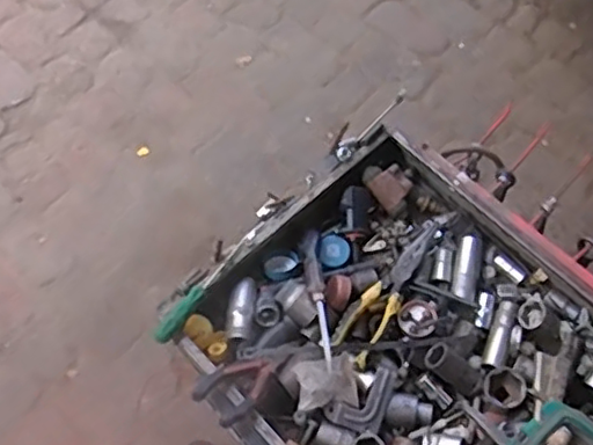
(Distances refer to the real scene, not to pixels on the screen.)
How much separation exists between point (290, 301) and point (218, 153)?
1.019 meters

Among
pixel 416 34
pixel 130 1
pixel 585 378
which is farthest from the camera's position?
pixel 130 1

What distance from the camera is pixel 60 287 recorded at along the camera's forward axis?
159.0 cm

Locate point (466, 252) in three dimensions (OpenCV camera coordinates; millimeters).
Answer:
(188, 33, 776)

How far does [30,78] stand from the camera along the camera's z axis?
6.171 ft

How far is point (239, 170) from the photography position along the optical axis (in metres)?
1.709

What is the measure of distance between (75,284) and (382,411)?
3.472 ft

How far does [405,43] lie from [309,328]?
123.0 cm

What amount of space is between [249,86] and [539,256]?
3.892 ft

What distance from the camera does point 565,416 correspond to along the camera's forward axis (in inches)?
24.97

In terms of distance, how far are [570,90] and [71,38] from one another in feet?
4.289

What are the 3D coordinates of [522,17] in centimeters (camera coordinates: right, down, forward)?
(59.4, -53.6, 183.1)

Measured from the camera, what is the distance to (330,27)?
1860 millimetres

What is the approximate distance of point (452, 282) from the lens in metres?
0.771

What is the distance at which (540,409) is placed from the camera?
66.2 cm

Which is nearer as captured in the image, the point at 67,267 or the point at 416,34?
the point at 67,267

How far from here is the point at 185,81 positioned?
6.011ft

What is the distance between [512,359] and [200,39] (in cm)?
141.0

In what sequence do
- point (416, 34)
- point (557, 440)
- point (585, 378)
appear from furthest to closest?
1. point (416, 34)
2. point (585, 378)
3. point (557, 440)

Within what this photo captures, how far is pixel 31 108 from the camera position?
6.011 ft

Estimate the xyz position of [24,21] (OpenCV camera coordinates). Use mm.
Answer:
(-743, -551, 1982)

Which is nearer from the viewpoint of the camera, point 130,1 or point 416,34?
point 416,34
